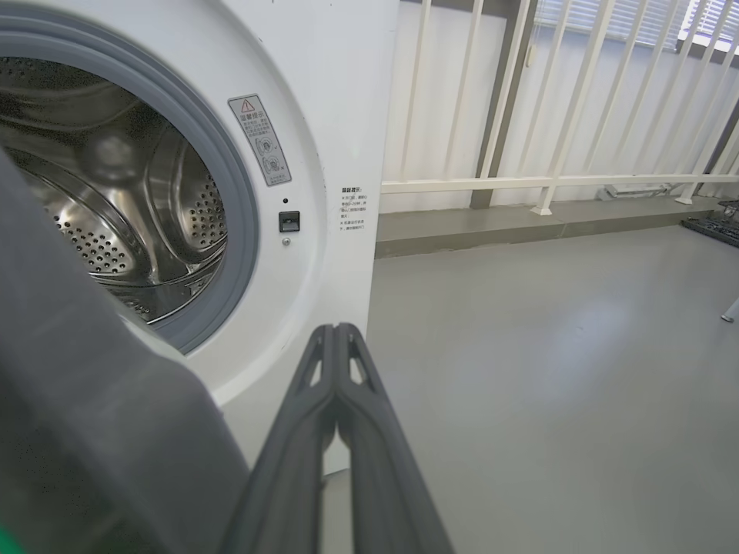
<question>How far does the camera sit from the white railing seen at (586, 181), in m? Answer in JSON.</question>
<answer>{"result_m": 1.738}</answer>
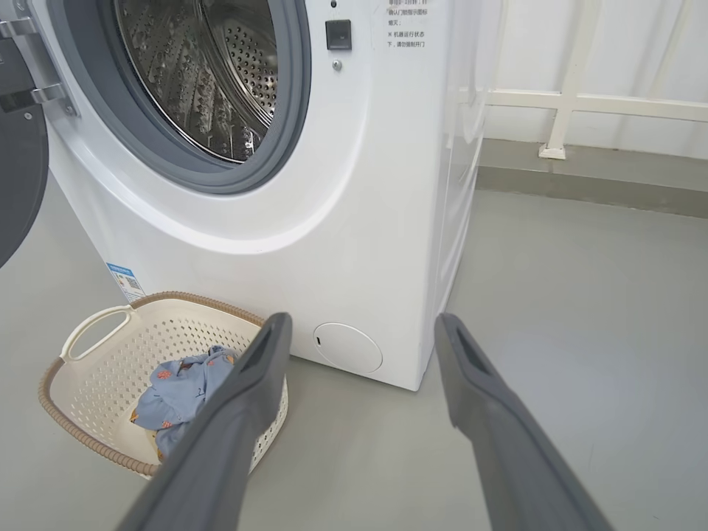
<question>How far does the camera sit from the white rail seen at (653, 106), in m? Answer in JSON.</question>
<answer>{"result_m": 0.875}</answer>
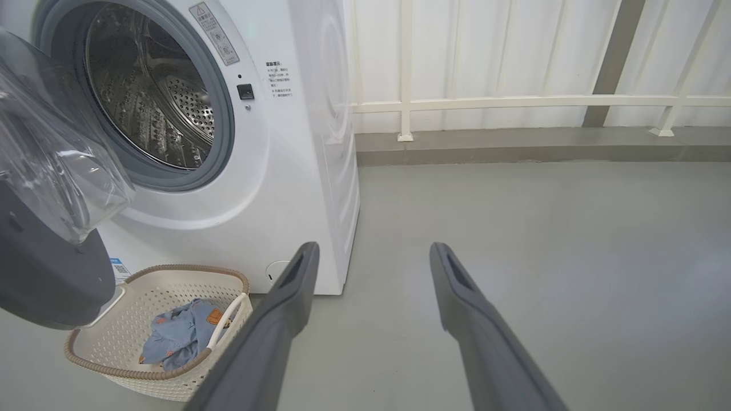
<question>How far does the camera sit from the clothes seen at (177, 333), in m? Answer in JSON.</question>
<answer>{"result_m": 0.466}</answer>
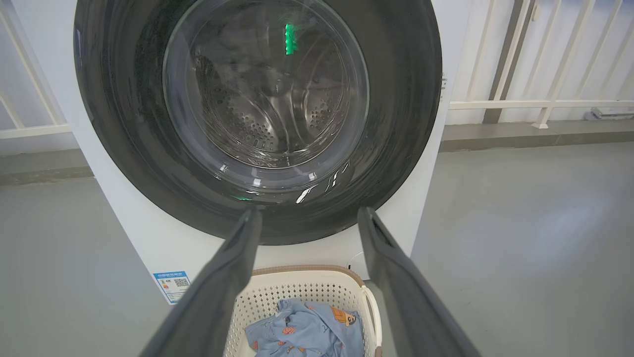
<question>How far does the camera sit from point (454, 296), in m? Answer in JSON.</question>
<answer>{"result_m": 0.577}</answer>
